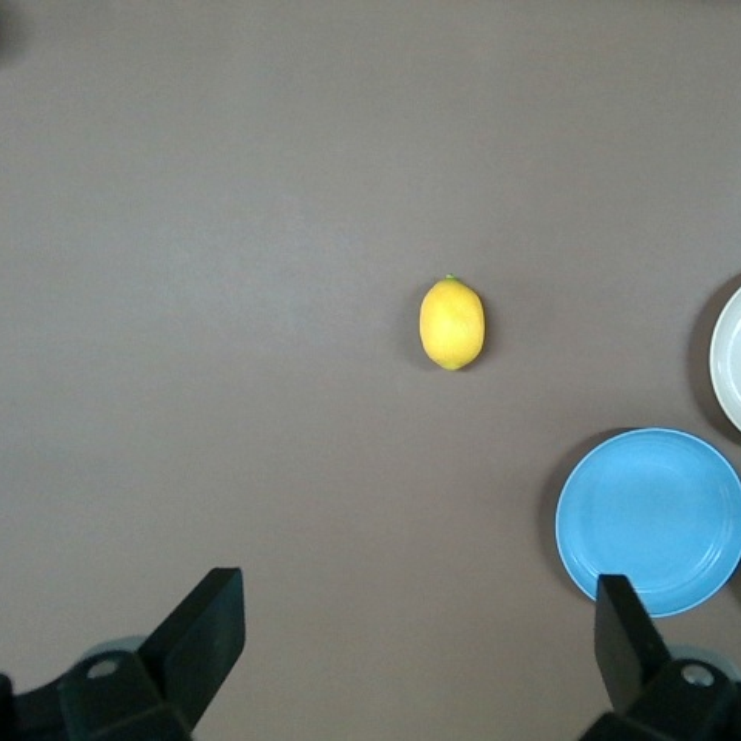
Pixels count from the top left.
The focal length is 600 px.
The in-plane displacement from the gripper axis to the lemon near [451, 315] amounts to 0.1 in to the right and 3.3 in up.
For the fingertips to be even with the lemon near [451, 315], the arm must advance 16.0 in.
